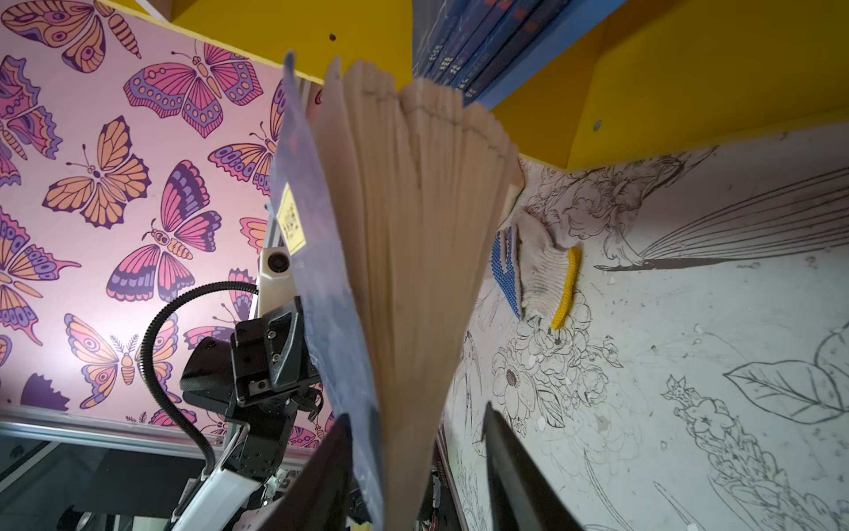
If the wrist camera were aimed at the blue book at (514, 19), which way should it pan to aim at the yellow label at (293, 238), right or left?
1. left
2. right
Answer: 1
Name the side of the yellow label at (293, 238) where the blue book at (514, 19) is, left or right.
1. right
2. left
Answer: 1
